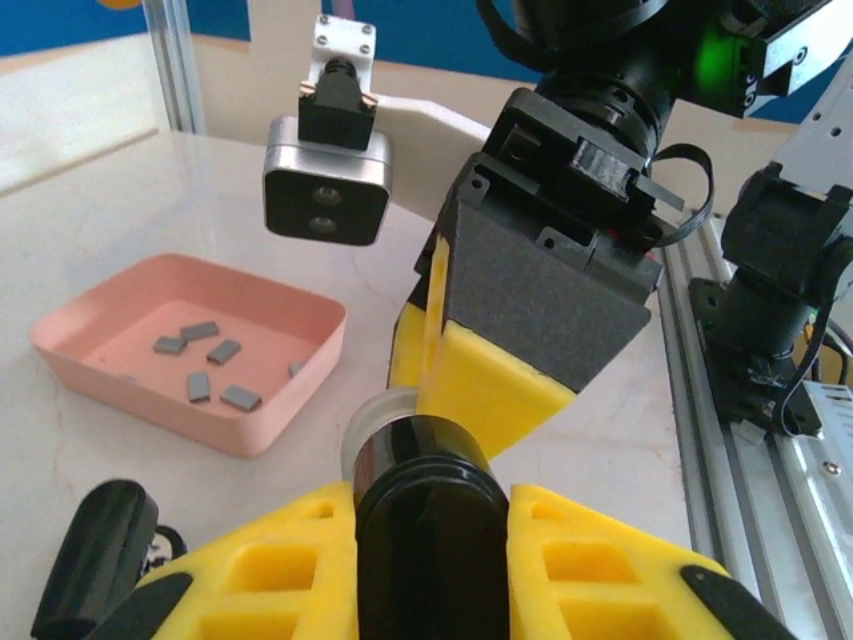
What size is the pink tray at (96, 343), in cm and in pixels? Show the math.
Physical size ≈ 18.5 cm
Edge pixels: (66, 305), (317, 388)
Size in the image = sqrt((317 - 66)^2 + (388 - 305)^2) = 264 px
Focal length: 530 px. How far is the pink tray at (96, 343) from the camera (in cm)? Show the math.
Distance from the camera = focal length * physical size / size in the image = 530 * 18.5 / 264 = 37.1 cm
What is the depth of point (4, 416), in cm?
33.2
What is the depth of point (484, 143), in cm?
15.8
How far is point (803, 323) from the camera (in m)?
0.403
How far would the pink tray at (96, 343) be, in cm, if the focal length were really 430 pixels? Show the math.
Distance from the camera = focal length * physical size / size in the image = 430 * 18.5 / 264 = 30.1 cm
